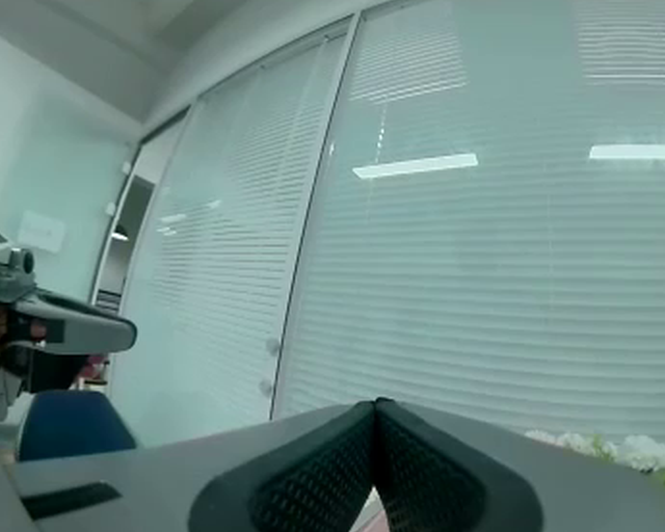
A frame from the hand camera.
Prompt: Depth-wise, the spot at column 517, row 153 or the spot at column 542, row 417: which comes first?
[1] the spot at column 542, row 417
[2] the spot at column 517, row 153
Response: 1

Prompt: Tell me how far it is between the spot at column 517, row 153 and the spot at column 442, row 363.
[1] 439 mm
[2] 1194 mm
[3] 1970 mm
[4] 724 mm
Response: 1

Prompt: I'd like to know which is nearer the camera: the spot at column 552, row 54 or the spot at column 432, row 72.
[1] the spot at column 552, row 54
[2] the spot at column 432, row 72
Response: 1

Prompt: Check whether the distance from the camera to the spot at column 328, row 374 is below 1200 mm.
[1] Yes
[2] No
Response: 1

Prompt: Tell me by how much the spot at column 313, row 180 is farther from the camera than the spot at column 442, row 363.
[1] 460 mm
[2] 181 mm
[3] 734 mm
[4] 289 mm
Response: 4

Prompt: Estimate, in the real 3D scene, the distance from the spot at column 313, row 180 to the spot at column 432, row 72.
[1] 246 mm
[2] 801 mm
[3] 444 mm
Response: 3

